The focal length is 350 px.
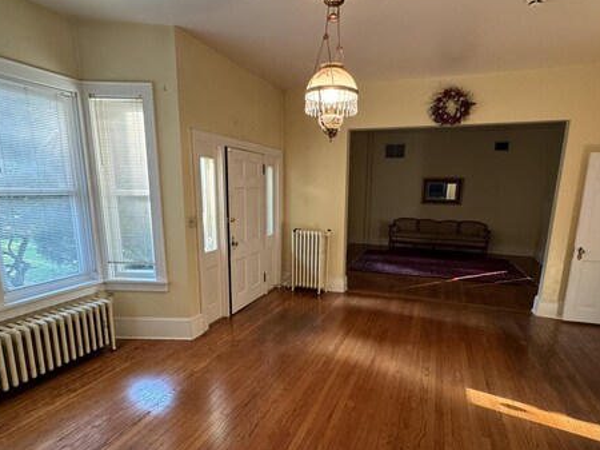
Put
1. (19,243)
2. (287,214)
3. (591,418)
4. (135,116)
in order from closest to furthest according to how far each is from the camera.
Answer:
(591,418) → (19,243) → (135,116) → (287,214)

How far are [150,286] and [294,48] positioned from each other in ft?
8.93

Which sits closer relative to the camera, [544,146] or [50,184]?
[50,184]

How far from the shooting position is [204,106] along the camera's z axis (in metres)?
3.64

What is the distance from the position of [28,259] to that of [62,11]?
200cm

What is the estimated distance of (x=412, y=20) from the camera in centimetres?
298

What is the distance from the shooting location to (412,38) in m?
3.32

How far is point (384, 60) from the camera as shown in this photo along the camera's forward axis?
3.93 metres

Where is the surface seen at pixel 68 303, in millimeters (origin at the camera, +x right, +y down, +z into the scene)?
(-2008, 705, 3080)

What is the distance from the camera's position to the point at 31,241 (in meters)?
2.88

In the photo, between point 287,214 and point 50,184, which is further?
point 287,214

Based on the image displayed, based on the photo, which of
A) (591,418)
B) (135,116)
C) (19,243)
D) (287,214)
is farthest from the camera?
(287,214)

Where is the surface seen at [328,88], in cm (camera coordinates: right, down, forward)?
(17, -78, 214)

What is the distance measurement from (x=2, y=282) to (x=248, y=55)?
3.02m

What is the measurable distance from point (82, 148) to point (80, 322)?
151 cm

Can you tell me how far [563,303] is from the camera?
159 inches

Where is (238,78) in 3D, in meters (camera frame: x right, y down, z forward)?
(-0.69, -1.62, 4.19)

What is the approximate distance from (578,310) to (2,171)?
5.77 meters

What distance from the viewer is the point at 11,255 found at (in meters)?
2.73

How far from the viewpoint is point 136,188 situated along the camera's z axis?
11.0ft

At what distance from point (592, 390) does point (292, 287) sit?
3658 mm

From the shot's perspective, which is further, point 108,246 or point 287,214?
point 287,214

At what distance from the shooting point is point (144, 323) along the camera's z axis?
3.47 metres
